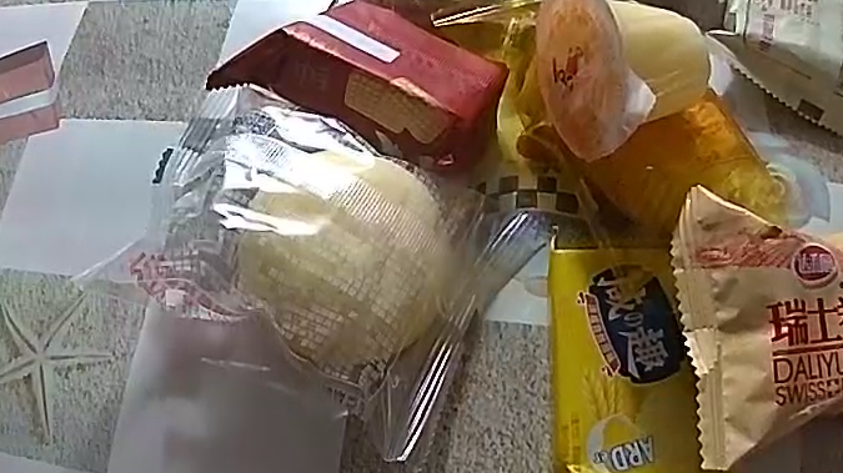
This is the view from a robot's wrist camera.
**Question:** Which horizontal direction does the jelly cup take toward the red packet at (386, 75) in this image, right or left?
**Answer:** left

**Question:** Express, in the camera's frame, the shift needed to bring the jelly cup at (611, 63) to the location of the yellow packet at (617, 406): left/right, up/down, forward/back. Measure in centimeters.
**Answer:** right: 0.8, down: 8.4, forward: 1.9

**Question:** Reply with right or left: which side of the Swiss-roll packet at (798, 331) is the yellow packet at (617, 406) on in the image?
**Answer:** left

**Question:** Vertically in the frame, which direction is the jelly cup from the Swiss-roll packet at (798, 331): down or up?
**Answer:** up

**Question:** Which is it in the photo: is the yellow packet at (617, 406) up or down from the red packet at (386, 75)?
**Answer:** down

